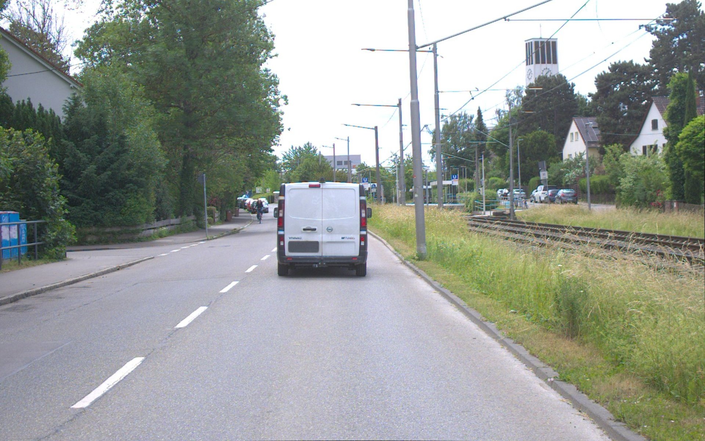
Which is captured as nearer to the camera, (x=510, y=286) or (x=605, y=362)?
(x=605, y=362)

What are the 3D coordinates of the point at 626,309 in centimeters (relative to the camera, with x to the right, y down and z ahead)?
(250, 84, 1137)

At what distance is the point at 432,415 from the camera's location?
9.11 meters

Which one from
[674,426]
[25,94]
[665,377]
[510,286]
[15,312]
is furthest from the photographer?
[25,94]

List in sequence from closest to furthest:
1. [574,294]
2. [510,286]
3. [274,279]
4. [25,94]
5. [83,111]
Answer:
[574,294] → [510,286] → [274,279] → [83,111] → [25,94]

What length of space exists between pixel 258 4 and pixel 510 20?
40.3 m

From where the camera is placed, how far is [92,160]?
5364 centimetres

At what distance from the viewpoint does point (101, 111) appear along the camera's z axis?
58.4m

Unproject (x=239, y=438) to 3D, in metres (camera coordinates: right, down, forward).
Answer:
(-0.72, 1.44, 8.19)

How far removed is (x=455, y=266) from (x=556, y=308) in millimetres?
11663

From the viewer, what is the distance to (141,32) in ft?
233

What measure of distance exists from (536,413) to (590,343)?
300 cm

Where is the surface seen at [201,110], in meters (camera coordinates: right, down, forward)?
(-8.34, -5.87, 70.70)

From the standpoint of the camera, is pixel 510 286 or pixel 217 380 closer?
pixel 217 380

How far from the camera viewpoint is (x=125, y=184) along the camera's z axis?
5495 cm

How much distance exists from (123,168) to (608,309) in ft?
143

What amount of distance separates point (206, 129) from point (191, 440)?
62655mm

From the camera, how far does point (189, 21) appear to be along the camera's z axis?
67.9 m

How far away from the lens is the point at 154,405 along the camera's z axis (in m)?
9.48

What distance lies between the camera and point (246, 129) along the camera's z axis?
71.4 metres

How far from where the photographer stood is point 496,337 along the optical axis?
14.4 meters

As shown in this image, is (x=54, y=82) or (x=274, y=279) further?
(x=54, y=82)

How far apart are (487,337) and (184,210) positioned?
52.3 m
